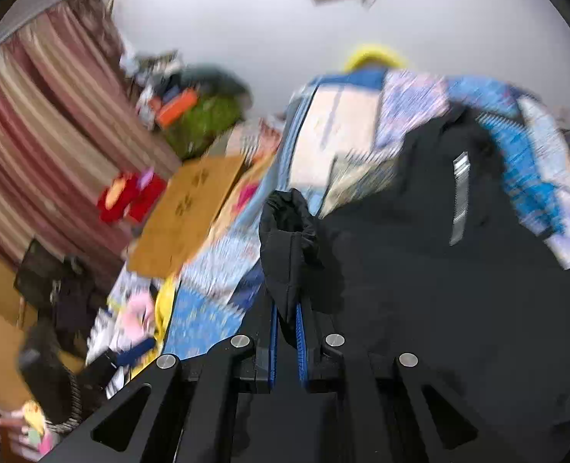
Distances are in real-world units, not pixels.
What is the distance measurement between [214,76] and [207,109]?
23.2cm

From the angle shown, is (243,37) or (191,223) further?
(243,37)

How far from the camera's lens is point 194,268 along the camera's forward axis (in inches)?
16.77

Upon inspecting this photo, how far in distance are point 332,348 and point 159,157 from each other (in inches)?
73.95

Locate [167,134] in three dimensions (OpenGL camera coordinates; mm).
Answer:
(-847, 703, -1465)

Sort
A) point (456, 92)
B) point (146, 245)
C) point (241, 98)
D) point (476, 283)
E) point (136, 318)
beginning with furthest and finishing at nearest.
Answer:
point (241, 98)
point (146, 245)
point (136, 318)
point (456, 92)
point (476, 283)

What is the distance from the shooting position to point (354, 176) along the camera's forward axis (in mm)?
464

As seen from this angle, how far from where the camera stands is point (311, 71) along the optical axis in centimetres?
120.8

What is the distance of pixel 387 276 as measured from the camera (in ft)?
0.908

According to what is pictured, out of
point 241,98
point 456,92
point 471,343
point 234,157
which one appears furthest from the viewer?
point 241,98

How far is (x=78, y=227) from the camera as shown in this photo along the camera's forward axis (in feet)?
3.831

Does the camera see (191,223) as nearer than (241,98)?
Yes

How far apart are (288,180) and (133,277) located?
66.9 cm

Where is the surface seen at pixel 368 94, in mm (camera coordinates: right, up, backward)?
(221, 363, -527)

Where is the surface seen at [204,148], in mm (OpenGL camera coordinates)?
(-553, 573, -1495)

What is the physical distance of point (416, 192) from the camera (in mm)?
306

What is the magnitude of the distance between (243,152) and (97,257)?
130.3 cm

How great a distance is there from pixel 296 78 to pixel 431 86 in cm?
107.4

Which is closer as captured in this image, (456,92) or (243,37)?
(456,92)

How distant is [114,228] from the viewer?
1.387m

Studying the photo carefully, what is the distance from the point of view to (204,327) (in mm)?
369

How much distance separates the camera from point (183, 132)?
55.24 inches

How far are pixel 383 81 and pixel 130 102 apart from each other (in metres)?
1.717
